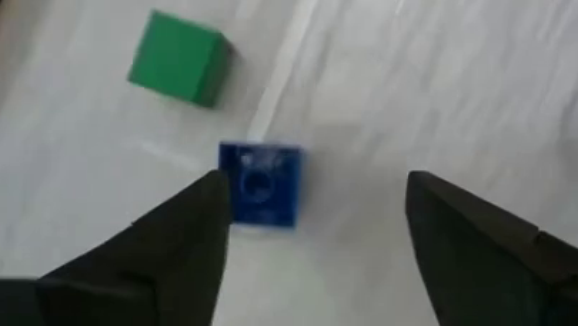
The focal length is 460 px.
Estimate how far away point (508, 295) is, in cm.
6.9
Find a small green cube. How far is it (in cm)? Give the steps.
Location: (179, 66)
Endpoints: (140, 45), (224, 73)
Span in the image = √((224 - 140)² + (73 - 45)²) = 89 px
Actual span ≈ 3.6 cm
Depth = focal length · actual span / span in the image = 460 · 3.6 / 89 = 18.6 cm
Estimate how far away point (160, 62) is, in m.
0.188
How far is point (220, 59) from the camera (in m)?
0.195
